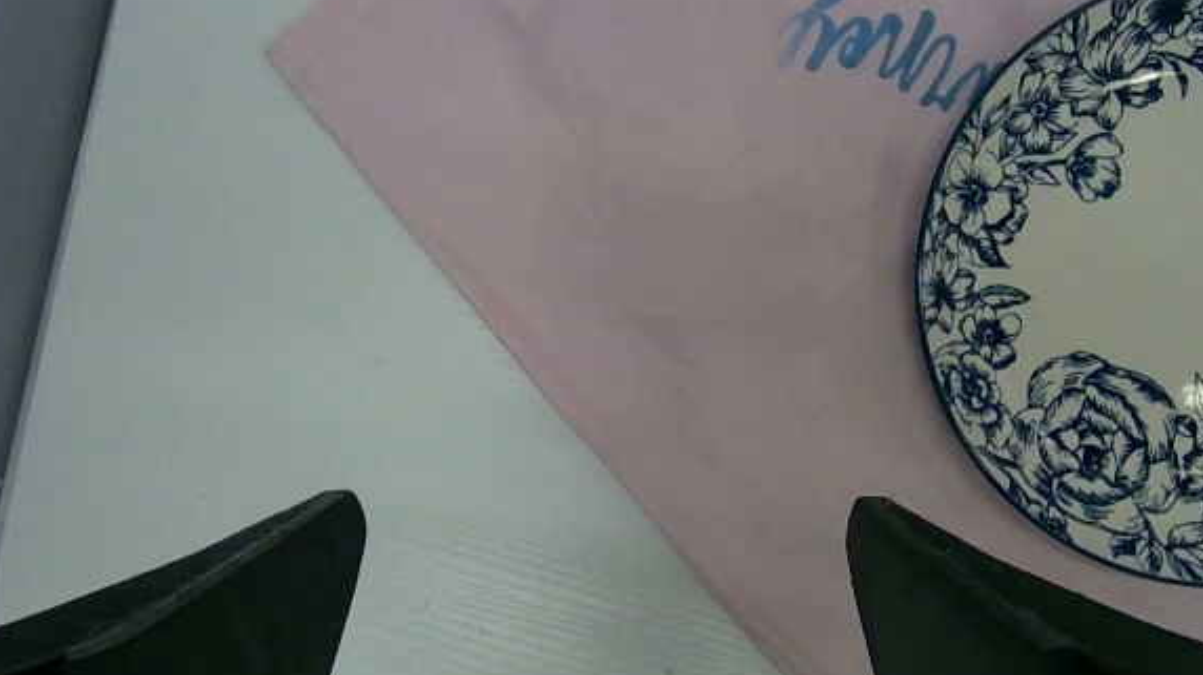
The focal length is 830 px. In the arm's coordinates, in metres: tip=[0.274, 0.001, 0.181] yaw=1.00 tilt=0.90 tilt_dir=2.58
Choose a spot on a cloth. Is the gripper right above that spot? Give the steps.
Cloth: pixel (598, 99)
Spot straight below the gripper: (629, 469)
Error right in the image ≈ -0.011 m
Error up in the image ≈ 0.140 m
Image right, in the arm's axes = (cos(yaw), sin(yaw)) = (cos(1.00), sin(1.00)) = (0.540, 0.841)
Image up, in the arm's axes = (-sin(yaw), cos(yaw)) = (-0.841, 0.540)
Move = error right · image right + error up · image up = -0.011 · (0.540, 0.841) + 0.140 · (-0.841, 0.540) = (-0.124, 0.066) m
New position = tip + move = (0.274, 0.001) + (-0.124, 0.066) = (0.150, 0.067) m
Distance to move = √((-0.124)² + 0.066²) = 0.140 m
Lined up (within 0.02 m)? 0.140 ≥ 0.02, so no
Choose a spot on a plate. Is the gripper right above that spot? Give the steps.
Plate: pixel (1117, 276)
Spot straight below the gripper: (629, 469)
Error right in the image ≈ 0.181 m
Error up in the image ≈ 0.072 m
Image right, in the arm's axes = (cos(yaw), sin(yaw)) = (cos(1.00), sin(1.00)) = (0.540, 0.841)
Image up, in the arm's axes = (-sin(yaw), cos(yaw)) = (-0.841, 0.540)
Move = error right · image right + error up · image up = 0.181 · (0.540, 0.841) + 0.072 · (-0.841, 0.540) = (0.037, 0.191) m
New position = tip + move = (0.274, 0.001) + (0.037, 0.191) = (0.311, 0.192) m
Distance to move = √(0.037² + 0.191²) = 0.195 m
Lined up (within 0.02 m)? 0.195 ≥ 0.02, so no
